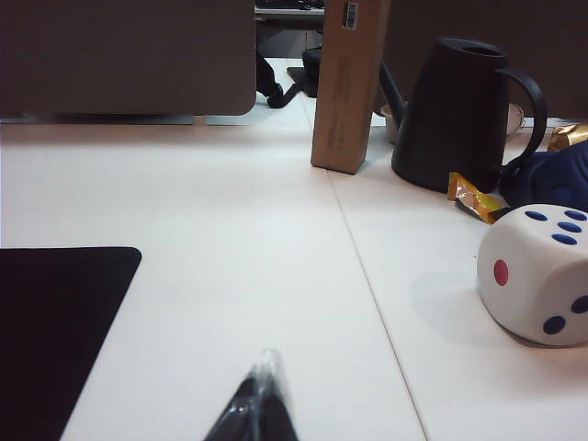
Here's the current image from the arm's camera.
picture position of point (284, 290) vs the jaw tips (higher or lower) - Higher.
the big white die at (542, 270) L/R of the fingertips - Right.
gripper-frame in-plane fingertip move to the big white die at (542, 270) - 16.7 centimeters to the right, then 9.4 centimeters down.
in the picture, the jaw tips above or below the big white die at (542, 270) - Below.
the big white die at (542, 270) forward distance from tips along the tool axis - 16.2 centimeters.
